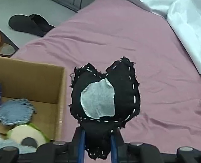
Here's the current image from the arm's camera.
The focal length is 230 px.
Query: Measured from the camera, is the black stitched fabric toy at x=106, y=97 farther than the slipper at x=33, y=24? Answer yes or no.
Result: No.
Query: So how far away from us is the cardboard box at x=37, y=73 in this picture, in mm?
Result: Approximately 321 millimeters.
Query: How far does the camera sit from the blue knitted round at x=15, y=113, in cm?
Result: Roughly 31.9 centimeters.
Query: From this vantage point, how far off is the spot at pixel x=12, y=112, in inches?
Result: Around 12.6 inches.
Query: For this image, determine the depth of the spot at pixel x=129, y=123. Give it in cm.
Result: Depth: 38.4 centimeters.
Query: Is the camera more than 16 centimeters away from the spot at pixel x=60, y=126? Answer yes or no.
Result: Yes.
